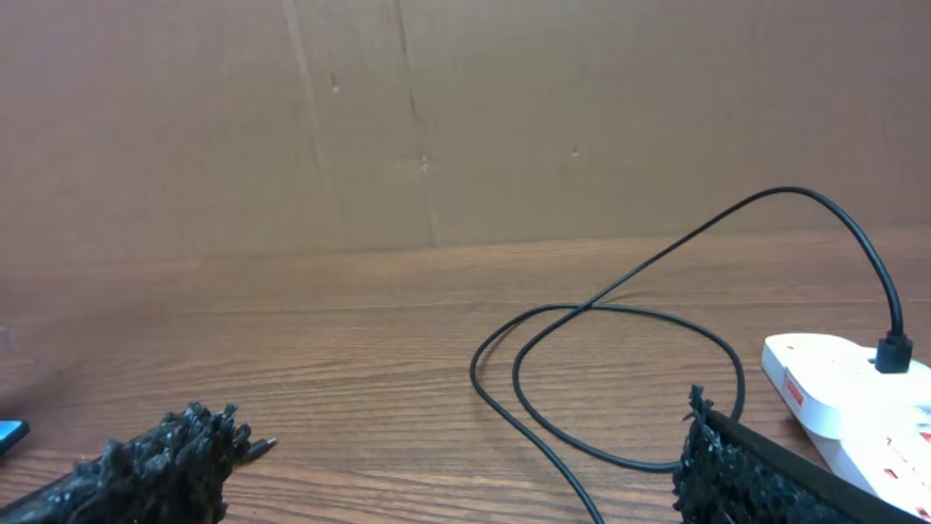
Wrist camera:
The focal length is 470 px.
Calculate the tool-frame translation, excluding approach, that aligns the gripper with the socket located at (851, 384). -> 0.221 meters right; 0.104 meters down
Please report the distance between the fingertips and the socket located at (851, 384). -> 0.283 meters
